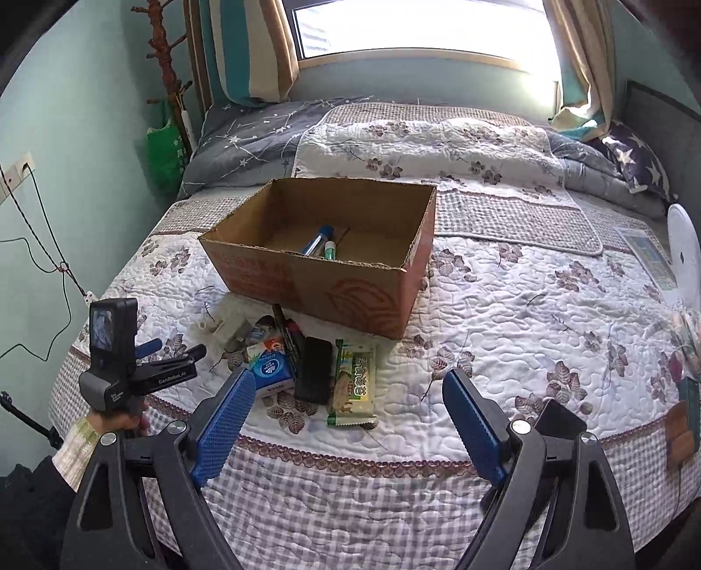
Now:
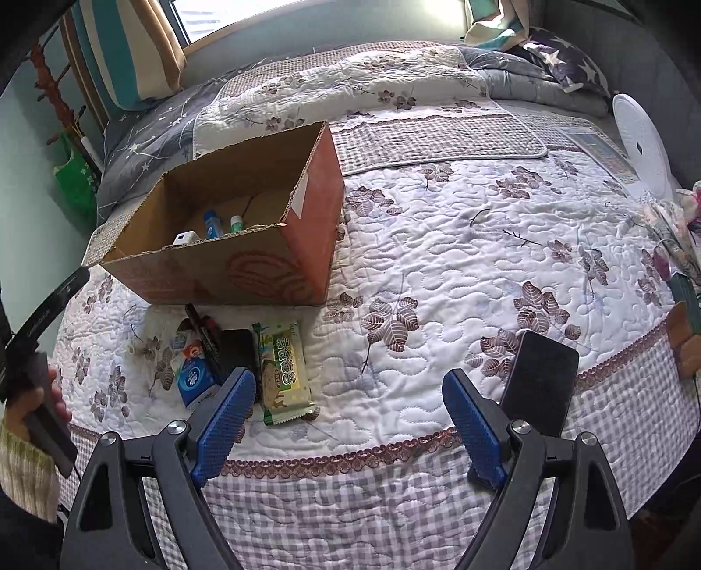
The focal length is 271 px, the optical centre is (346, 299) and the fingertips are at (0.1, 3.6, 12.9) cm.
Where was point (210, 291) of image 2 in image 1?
[302, 299]
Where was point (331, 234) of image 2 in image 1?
[418, 284]
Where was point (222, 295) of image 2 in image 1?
[311, 307]
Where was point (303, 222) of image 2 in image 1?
[412, 271]
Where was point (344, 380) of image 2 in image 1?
[404, 404]
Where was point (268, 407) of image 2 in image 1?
[335, 410]
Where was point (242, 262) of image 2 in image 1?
[352, 287]
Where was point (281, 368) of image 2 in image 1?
[355, 381]
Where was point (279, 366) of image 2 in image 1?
[354, 379]
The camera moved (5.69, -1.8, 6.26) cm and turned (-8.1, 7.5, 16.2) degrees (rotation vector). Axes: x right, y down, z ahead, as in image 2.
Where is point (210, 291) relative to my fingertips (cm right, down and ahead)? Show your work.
Same point in image 1: (302, 299)
Lens distortion: too large to triangulate
Depth by eye ≈ 30.8 cm
Right of the camera ≈ -17.1 cm
Down from the camera ≈ -1.1 cm
From the fingertips = (right, down, depth) − fingertips = (-17.1, -1.1, 30.8) − (0.1, 3.6, 12.9) = (-17.2, -4.7, 17.9) cm
Between the fingers? no
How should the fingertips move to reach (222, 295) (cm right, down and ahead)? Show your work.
Same point in image 1: (311, 307)
Lens distortion: too large to triangulate
Depth by eye ≈ 31.7 cm
Right of the camera ≈ -15.8 cm
Down from the camera ≈ -0.5 cm
From the fingertips = (right, down, depth) − fingertips = (-15.8, -0.5, 31.7) − (0.1, 3.6, 12.9) = (-15.9, -4.1, 18.8) cm
Between the fingers? no
